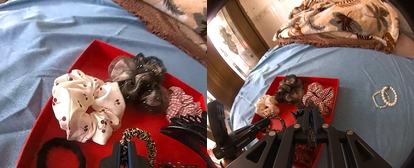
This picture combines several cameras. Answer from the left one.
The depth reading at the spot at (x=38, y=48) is 22.1 centimetres.
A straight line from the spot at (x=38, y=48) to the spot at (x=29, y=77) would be 6.8 centimetres long.
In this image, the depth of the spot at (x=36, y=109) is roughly 15.3 centimetres.
